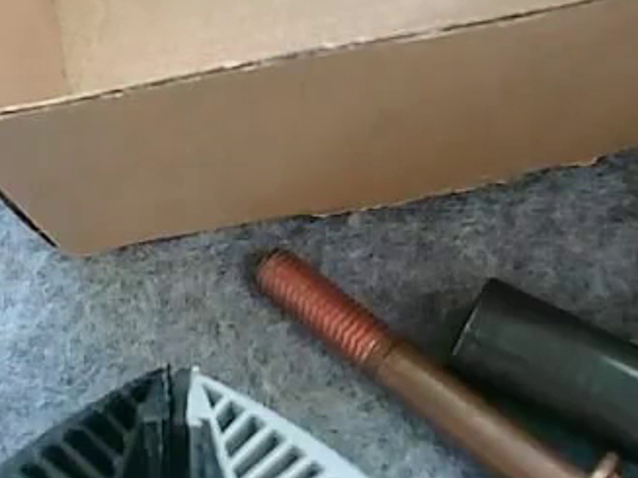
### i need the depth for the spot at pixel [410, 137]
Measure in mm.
I'd estimate 133 millimetres.

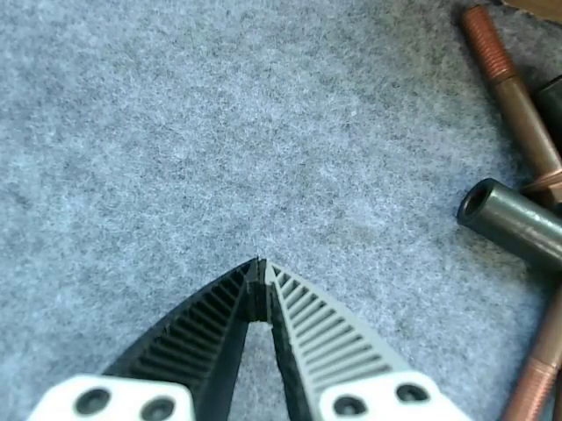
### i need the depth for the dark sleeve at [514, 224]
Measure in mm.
I'd estimate 117 millimetres.

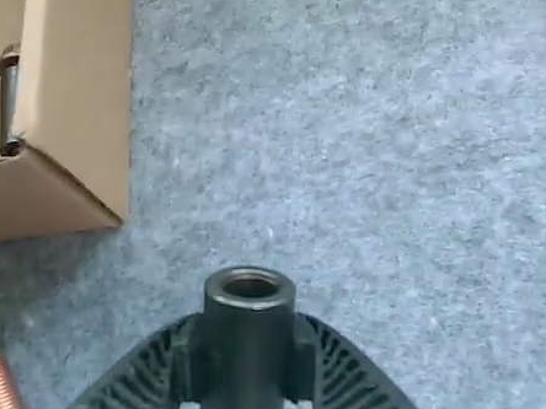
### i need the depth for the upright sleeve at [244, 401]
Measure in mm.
I'd estimate 113 millimetres.

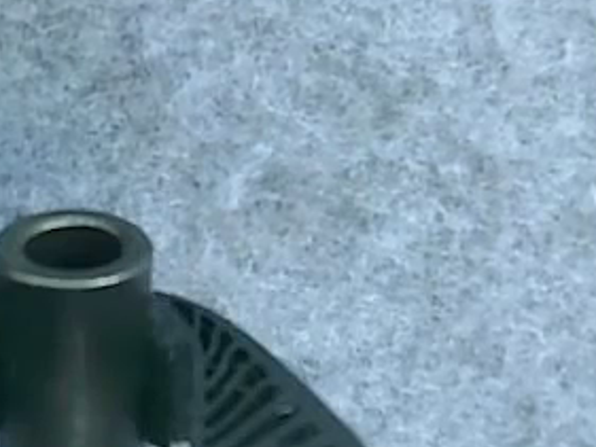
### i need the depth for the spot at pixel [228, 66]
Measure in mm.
I'd estimate 149 millimetres.

